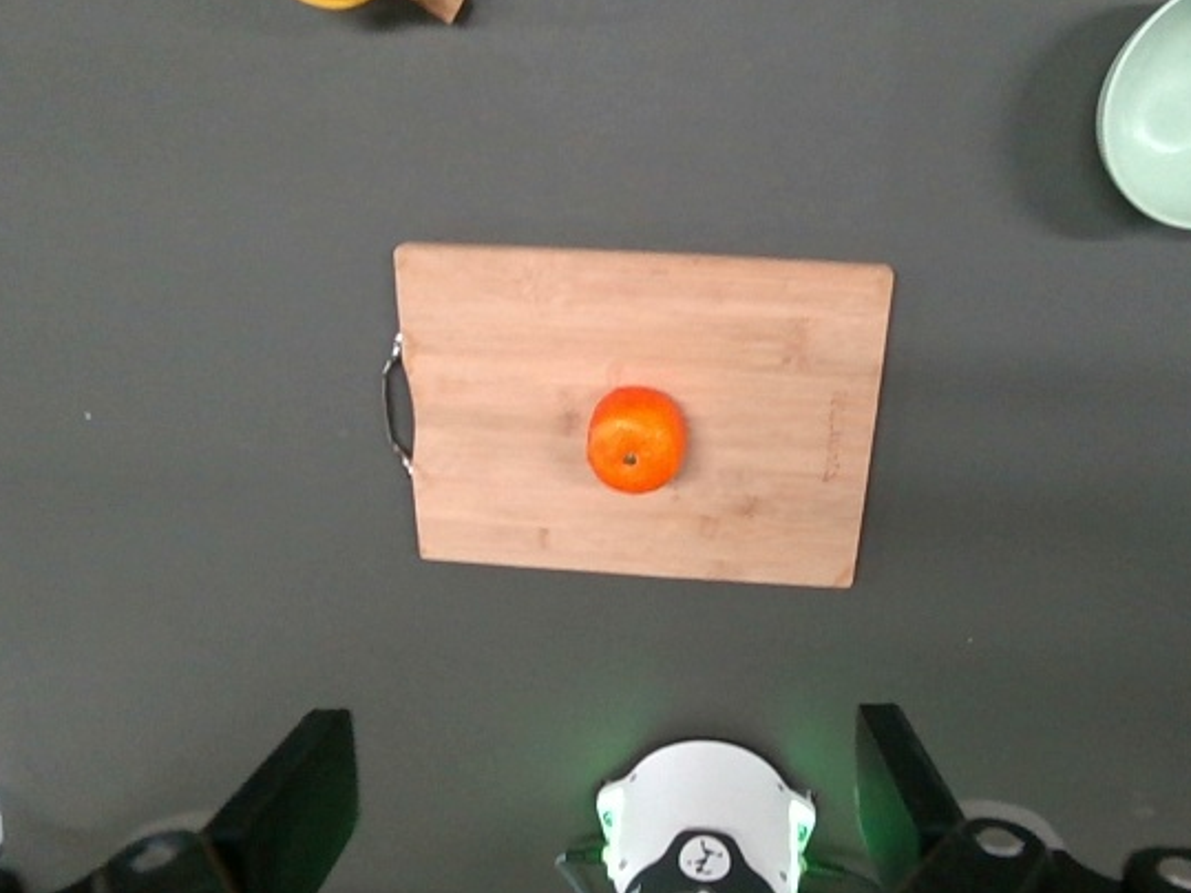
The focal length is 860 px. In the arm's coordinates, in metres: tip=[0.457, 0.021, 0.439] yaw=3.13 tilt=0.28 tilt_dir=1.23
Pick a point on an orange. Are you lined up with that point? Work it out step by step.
Orange: pixel (639, 427)
Going straight down, the gripper lands at: (704, 307)
Gap right in the picture ~ -0.039 m
Gap up in the picture ~ -0.067 m
Picture right, in the arm's axes = (cos(yaw), sin(yaw)) = (cos(3.13), sin(3.13)) = (-1.000, 0.012)
Picture up, in the arm's axes = (-sin(yaw), cos(yaw)) = (-0.012, -1.000)
Move = gap right * picture right + gap up * picture up = -0.039 * (-1.000, 0.012) + (-0.067) * (-0.012, -1.000) = (0.040, 0.067) m
New position = tip + move = (0.457, 0.021) + (0.040, 0.067) = (0.497, 0.088) m
Distance to move = sqrt(0.040**2 + 0.067**2) = 0.078 m
Lined up (within 0.02 m)? 0.078 >= 0.02, so no
